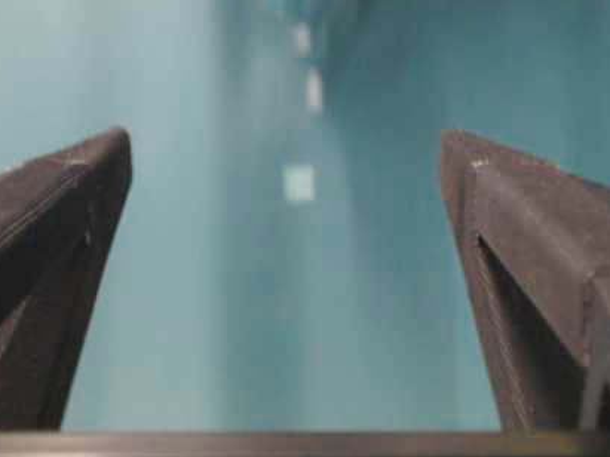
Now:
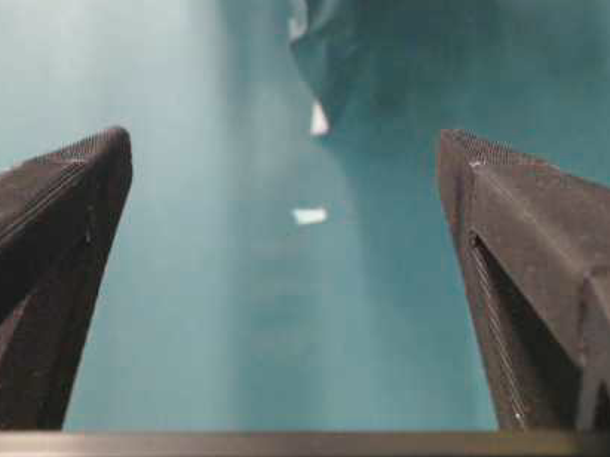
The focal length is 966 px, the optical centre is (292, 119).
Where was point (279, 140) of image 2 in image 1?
[276, 110]
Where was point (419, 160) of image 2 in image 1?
[418, 137]
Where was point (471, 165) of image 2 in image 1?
on the gripper
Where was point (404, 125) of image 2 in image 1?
[404, 98]
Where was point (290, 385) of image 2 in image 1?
[279, 360]
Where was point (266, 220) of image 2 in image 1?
[260, 194]
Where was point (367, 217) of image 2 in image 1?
[362, 194]
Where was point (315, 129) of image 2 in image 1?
[313, 100]
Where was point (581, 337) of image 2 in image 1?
on the gripper
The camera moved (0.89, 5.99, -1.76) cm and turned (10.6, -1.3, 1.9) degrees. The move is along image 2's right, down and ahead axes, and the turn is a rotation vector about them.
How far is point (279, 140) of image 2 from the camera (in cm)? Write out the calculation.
Match in image 1: (276, 110)
Lens distortion: small
Corrected for the turn = (276, 110) rotated by (-10.6, 1.3, -1.9) degrees = (301, 291)
Parallax in y = 291 - 140 = 151 px
Pixels from centre = 291 - 119 = 172 px
Depth = (focal length · move down - pixels from centre · move ahead) / parallax = (966 · 5.99 - 172 · (-1.76)) / 151 = (5786.34 - (-302.72)) / 151 = 6089.06 / 151 = 40.3 cm
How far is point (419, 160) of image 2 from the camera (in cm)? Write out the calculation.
Match in image 1: (418, 137)
Lens distortion: small
Corrected for the turn = (418, 137) rotated by (-10.6, 1.3, -1.9) degrees = (447, 314)
Parallax in y = 314 - 160 = 154 px
Pixels from centre = 314 - 119 = 195 px
Depth = (focal length · move down - pixels from centre · move ahead) / parallax = (966 · 5.99 - 195 · (-1.76)) / 154 = (5786.34 - (-343.2)) / 154 = 6129.54 / 154 = 39.8 cm
